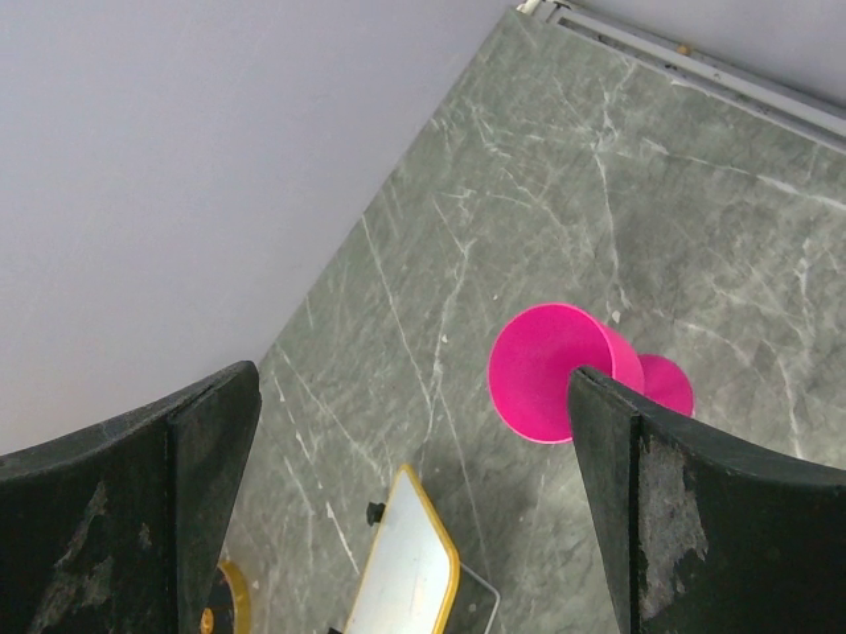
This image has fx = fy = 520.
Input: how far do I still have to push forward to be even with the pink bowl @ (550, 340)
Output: Close to 4.8 in.
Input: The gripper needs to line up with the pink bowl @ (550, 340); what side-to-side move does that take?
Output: Looks like 3.2 in to the right.
